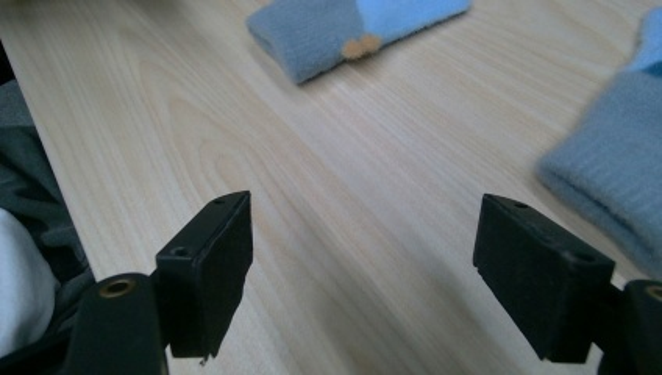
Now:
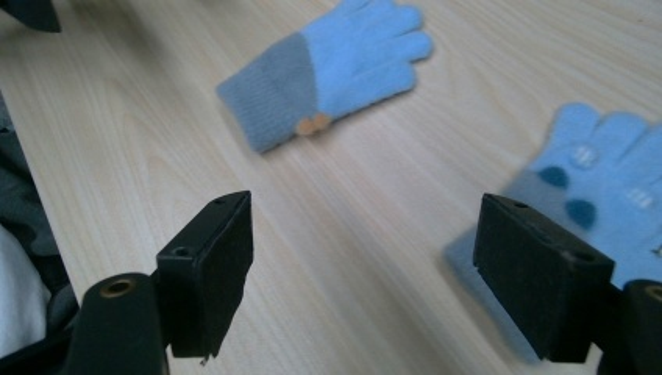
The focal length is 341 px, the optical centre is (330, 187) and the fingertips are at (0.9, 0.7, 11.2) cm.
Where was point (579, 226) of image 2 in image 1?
out of view
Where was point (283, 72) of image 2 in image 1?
[321, 1]
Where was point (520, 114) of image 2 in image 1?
[598, 26]
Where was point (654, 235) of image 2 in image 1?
out of view
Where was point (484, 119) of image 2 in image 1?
[556, 34]
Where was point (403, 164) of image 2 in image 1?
[468, 84]
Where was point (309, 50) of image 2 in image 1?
out of view
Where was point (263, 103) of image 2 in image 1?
[302, 28]
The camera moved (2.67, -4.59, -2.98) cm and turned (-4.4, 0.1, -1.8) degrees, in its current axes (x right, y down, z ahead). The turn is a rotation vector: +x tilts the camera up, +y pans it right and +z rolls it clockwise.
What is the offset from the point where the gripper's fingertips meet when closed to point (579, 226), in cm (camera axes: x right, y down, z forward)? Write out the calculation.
Match in image 1: out of view, so can't triangulate
Estimated depth ≈ 14.6 cm
Right of the camera = (x − centre x) × depth ÷ focal length = (579 − 330) × 14.6 ÷ 341 = 10.7 cm
Down from the camera = (y − centre y) × depth ÷ focal length = (226 − 187) × 14.6 ÷ 341 = 1.7 cm
Offset = (right, down, depth) − fingertips = (10.7, 1.7, 14.6) − (0.9, 0.7, 11.2) = (9.8, 1.0, 3.4) cm
Between the fingers? no
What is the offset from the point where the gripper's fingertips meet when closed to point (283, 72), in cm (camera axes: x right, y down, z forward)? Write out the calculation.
Match in image 1: (321, 1)
Lens distortion: small
Without the rotation = (321, 1) rotated by (4.4, -0.1, 1.8) degrees = (327, -35)
Shift in y = -35 − 72 = -107 px
Pixels from centre = -35 − 187 = -222 px
Depth = (focal length × move down − pixels from centre × move ahead) ÷ shift = (341 × (-4.59) − (-222) × (-2.98)) ÷ (-107) = (-1565.19 − 661.56) ÷ (-107) = -2226.75 ÷ (-107) = 20.8 cm
Right of the camera = (x − centre x) × depth ÷ focal length = (283 − 330) × 20.8 ÷ 341 = -2.9 cm
Down from the camera = (y − centre y) × depth ÷ focal length = (72 − 187) × 20.8 ÷ 341 = -7.0 cm
Offset = (right, down, depth) − fingertips = (-2.9, -7.0, 20.8) − (0.9, 0.7, 11.2) = (-3.8, -7.7, 9.6) cm
Between the fingers? no
